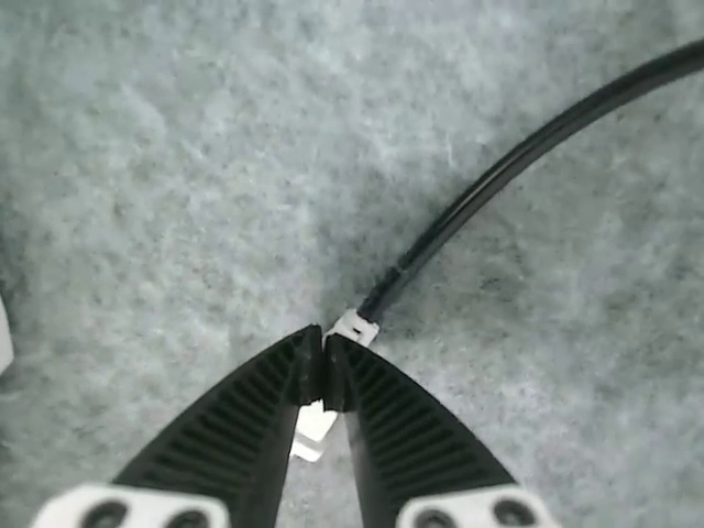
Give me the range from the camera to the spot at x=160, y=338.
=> approximately 12.7 cm
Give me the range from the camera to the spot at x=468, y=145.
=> approximately 10.5 cm
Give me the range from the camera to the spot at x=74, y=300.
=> approximately 12.3 cm
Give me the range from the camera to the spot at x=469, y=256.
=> approximately 11.6 cm
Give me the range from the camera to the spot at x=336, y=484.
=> approximately 14.5 cm
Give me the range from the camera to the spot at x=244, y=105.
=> approximately 10.3 cm
